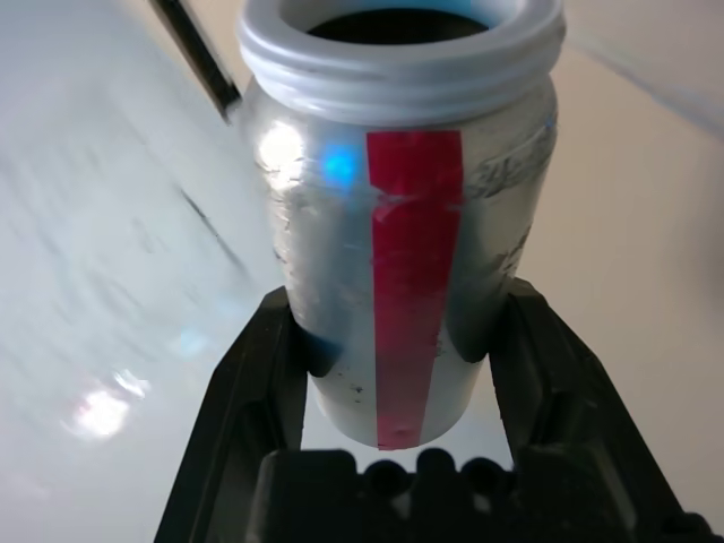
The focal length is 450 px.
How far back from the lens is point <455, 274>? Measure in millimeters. Around 76 millimeters.
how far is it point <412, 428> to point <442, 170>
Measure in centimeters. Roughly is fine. About 8 centimeters, straight-line.
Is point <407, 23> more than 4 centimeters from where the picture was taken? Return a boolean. True
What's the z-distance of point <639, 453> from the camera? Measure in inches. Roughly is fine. Its depth is about 3 inches.
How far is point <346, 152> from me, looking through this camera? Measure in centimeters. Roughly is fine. I'd say 6 centimeters.
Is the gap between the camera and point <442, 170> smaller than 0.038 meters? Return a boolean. False
